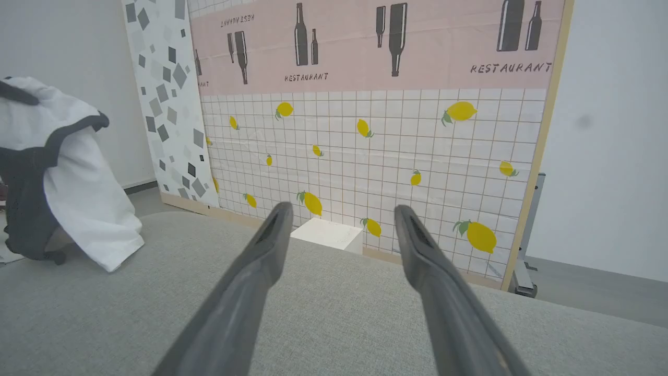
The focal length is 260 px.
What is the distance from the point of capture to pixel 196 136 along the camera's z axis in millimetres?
1260

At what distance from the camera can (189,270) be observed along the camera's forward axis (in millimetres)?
353

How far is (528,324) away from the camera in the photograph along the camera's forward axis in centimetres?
26.1

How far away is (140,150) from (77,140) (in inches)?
72.12

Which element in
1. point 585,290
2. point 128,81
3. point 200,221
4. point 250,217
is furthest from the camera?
point 128,81

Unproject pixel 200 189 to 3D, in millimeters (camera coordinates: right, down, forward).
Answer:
(-703, 16, 1377)

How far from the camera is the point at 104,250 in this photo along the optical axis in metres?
0.35

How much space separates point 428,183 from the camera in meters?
0.80

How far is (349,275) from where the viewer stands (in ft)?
1.14

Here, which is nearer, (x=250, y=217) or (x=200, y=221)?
(x=200, y=221)

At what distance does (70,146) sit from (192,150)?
41.37 inches

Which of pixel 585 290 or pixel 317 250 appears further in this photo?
pixel 585 290

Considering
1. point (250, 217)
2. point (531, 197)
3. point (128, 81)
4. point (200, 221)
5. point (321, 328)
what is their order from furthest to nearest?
point (128, 81), point (250, 217), point (531, 197), point (200, 221), point (321, 328)

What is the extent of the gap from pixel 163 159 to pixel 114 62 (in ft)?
2.54

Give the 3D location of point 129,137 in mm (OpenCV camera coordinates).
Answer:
(-1407, -339, 1759)

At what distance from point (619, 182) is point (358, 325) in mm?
951

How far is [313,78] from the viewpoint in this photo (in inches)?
34.73

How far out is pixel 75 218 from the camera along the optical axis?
336 mm

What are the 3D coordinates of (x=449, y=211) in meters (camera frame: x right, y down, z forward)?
(0.363, 0.077, 0.788)

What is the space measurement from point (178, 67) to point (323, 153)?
33.09 inches

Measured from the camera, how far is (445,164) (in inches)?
29.82

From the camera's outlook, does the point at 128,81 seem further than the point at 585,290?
Yes

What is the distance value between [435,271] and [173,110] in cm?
153.1
